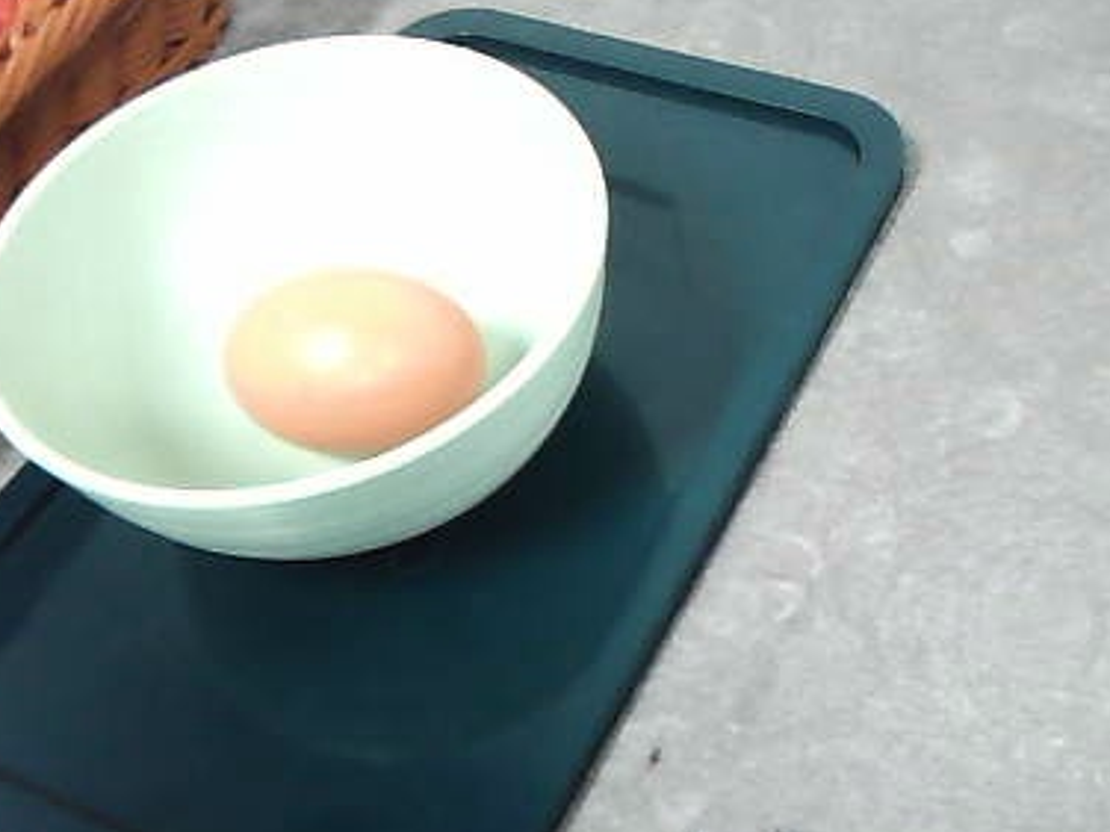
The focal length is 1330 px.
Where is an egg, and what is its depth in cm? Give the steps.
Pixel: (349, 361)
Opposite edges: (247, 409), (456, 305)
Apparent size = sqrt((456 - 247)**2 + (409 - 305)**2) = 233 px
Physical size ~ 5.2 cm
Depth = focal length * physical size / apparent size = 1330 * 5.2 / 233 = 29.7 cm
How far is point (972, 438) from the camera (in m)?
0.318
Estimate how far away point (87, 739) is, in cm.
28.9
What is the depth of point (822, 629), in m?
0.294
